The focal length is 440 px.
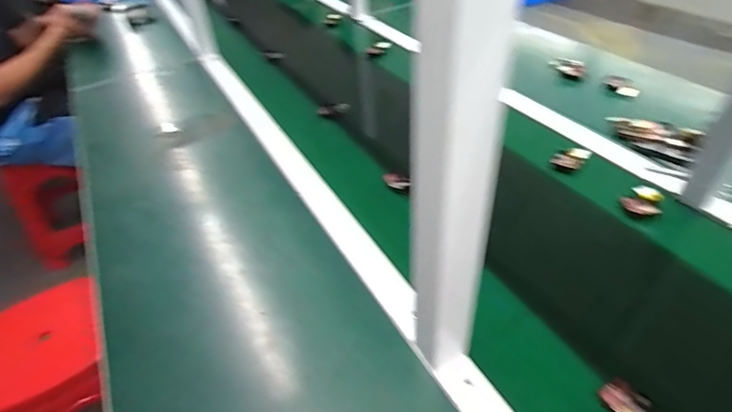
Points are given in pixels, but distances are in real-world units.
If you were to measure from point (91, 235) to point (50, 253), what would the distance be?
1.125 meters

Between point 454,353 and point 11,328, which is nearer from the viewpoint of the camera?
point 454,353

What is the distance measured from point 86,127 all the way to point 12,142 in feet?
1.540

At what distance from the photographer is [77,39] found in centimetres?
120.1

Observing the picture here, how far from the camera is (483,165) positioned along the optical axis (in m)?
0.292

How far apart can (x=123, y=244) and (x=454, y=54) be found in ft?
1.916

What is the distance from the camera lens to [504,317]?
1.601 feet

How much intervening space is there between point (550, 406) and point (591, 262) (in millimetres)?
239

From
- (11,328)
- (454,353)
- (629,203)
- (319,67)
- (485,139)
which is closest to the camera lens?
(485,139)

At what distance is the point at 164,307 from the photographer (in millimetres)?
709

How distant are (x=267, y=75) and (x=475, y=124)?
891mm

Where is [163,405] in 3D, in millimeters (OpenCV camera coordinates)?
(-349, 344, 756)

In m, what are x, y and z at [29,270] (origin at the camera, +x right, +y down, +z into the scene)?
(-1.121, 0.216, 1.464)

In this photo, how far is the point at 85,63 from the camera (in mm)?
1180

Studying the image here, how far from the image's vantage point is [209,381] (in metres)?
0.794

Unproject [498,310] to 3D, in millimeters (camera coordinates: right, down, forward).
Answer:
(149, 117, 491)

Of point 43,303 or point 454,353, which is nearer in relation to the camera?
point 454,353

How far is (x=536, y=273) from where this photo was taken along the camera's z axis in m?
0.630

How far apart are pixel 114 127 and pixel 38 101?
604mm

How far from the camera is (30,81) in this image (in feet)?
3.893

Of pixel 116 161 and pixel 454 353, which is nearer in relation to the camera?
pixel 454 353

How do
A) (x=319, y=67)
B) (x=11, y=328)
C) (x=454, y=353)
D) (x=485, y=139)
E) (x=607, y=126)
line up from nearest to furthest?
(x=485, y=139) → (x=454, y=353) → (x=607, y=126) → (x=11, y=328) → (x=319, y=67)

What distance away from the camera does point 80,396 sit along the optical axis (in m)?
0.837
